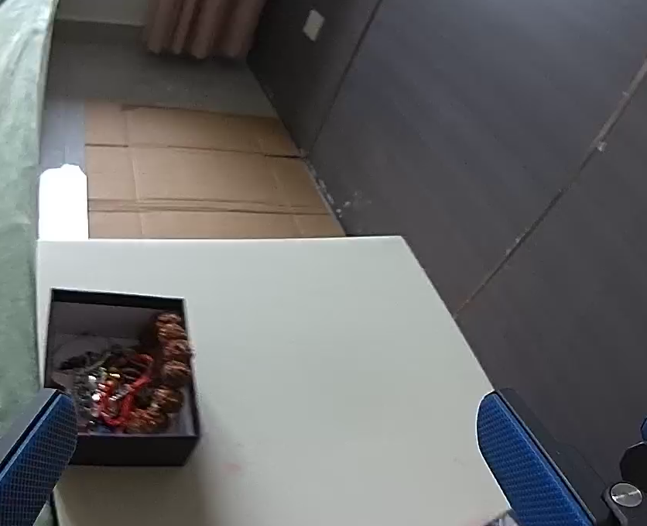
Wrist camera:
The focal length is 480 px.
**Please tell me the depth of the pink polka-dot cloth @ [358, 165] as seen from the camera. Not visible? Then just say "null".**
null

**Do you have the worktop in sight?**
Yes.

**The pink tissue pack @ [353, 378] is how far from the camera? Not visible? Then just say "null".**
null

